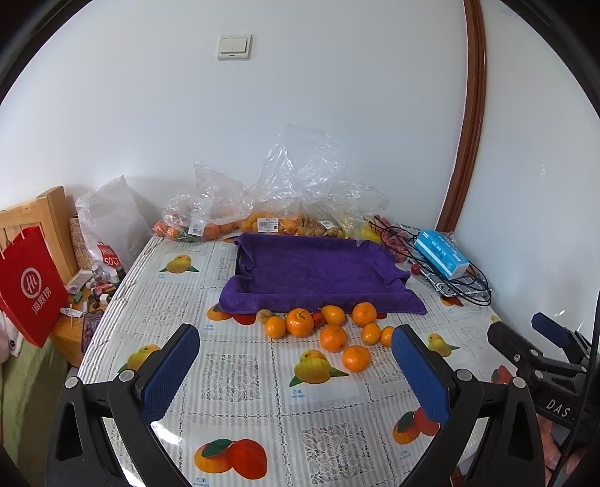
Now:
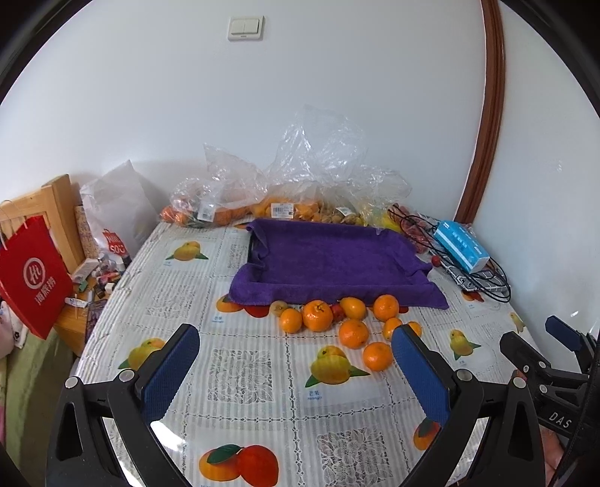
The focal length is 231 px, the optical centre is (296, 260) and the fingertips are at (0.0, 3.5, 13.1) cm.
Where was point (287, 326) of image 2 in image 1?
[272, 332]
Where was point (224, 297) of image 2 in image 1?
[214, 307]
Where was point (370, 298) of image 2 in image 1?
[349, 305]
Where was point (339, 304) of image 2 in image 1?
[320, 311]
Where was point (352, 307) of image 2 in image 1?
[332, 314]
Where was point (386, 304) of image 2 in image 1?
[364, 311]
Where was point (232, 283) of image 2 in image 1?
[221, 294]
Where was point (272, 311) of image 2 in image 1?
[259, 319]
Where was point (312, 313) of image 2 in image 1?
[294, 320]
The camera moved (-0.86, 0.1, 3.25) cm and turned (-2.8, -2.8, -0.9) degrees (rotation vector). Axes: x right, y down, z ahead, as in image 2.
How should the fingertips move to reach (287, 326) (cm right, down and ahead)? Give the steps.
Same point in image 1: (272, 332)
Lens distortion: small
Corrected for the turn = (272, 332) rotated by (2.8, 2.8, 0.9) degrees = (283, 319)
Disparity in y = 319 − 326 = -7 px, too small to triangulate
Depth ≈ 30.0 cm
Right of the camera ≈ -1.1 cm
Down from the camera ≈ 8.9 cm
Offset = (right, down, depth) − fingertips = (-1.1, 8.9, 30.0) − (0.0, 3.5, 13.1) = (-1.1, 5.4, 16.9) cm
Between the fingers? no
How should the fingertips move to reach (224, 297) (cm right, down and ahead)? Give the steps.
Same point in image 1: (214, 307)
Lens distortion: small
Corrected for the turn = (214, 307) rotated by (2.8, 2.8, 0.9) degrees = (227, 294)
Disparity in x = 227 − 224 = 3 px, too small to triangulate
Depth ≈ 34.8 cm
Right of the camera ≈ -11.2 cm
Down from the camera ≈ 5.9 cm
Offset = (right, down, depth) − fingertips = (-11.2, 5.9, 34.8) − (0.0, 3.5, 13.1) = (-11.2, 2.4, 21.7) cm
Between the fingers? no
